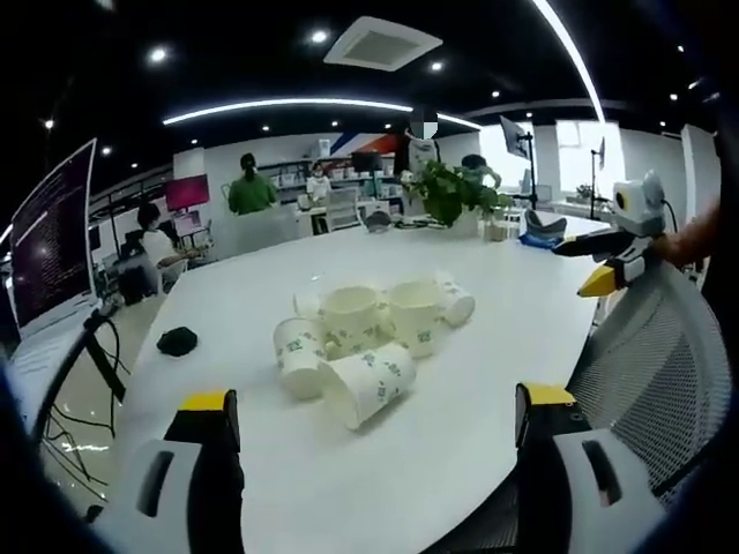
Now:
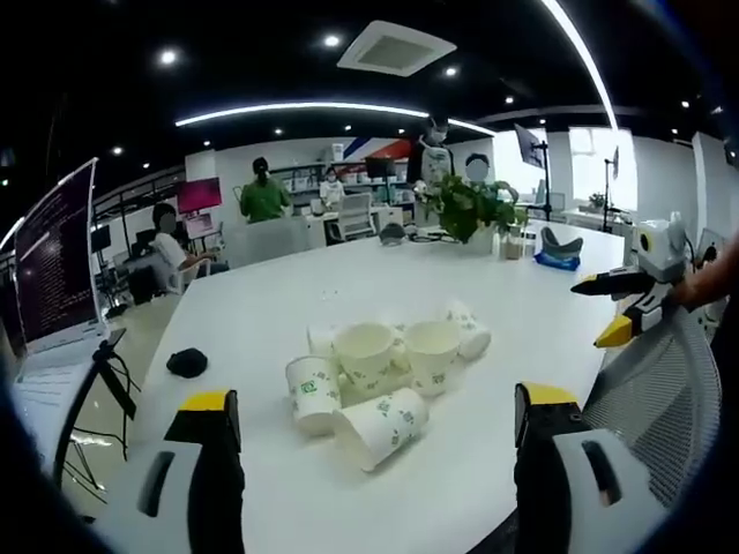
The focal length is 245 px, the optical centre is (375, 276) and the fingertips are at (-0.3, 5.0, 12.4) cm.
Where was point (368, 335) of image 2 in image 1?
[353, 295]
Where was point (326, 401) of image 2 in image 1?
[311, 358]
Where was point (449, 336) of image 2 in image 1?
[433, 295]
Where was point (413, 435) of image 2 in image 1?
[401, 391]
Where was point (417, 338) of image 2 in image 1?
[401, 296]
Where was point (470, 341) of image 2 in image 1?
[455, 304]
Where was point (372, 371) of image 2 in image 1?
[357, 331]
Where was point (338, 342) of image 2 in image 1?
[324, 302]
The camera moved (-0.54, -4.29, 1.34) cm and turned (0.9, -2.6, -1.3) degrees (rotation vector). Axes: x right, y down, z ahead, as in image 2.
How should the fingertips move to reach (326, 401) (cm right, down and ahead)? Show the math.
Match in image 1: (311, 358)
Lens distortion: too large to triangulate
Estimated depth ≈ 23.1 cm
Right of the camera ≈ -5.2 cm
Down from the camera ≈ 13.1 cm
Offset = (right, down, depth) - fingertips = (-5.2, 13.1, 23.1) - (-0.3, 5.0, 12.4) = (-4.9, 8.1, 10.7) cm
Between the fingers? no
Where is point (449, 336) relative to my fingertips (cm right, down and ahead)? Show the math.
Match in image 1: (433, 295)
Lens distortion: too large to triangulate
Estimated depth ≈ 27.4 cm
Right of the camera ≈ 8.8 cm
Down from the camera ≈ 7.0 cm
Offset = (right, down, depth) - fingertips = (8.8, 7.0, 27.4) - (-0.3, 5.0, 12.4) = (9.1, 2.0, 15.0) cm
Between the fingers? no
